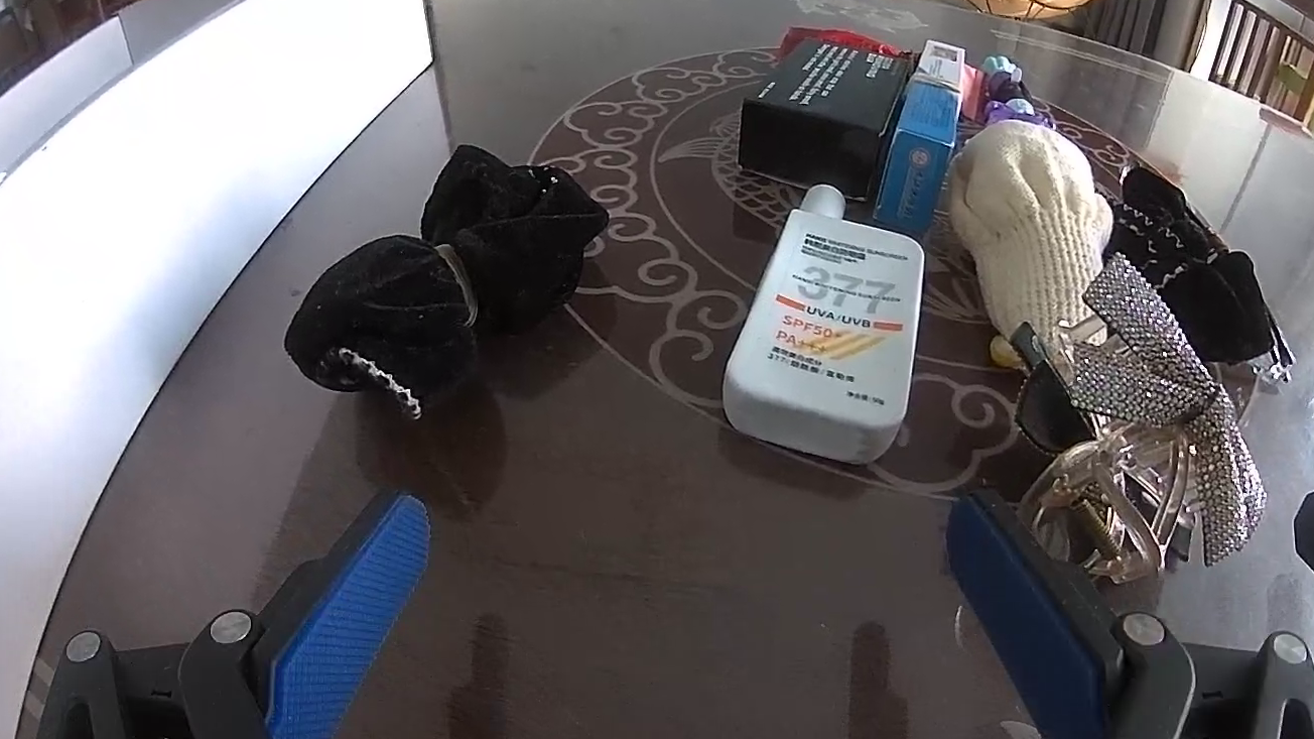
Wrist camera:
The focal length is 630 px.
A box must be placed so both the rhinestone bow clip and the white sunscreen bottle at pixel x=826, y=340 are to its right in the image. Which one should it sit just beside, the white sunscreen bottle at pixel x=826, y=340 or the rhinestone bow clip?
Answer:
The white sunscreen bottle.
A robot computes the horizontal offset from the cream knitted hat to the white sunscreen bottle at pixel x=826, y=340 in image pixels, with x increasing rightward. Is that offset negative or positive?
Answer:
Negative.
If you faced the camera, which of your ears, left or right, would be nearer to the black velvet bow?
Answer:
Right.
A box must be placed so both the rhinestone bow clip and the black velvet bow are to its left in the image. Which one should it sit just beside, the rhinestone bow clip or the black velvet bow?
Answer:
The rhinestone bow clip.
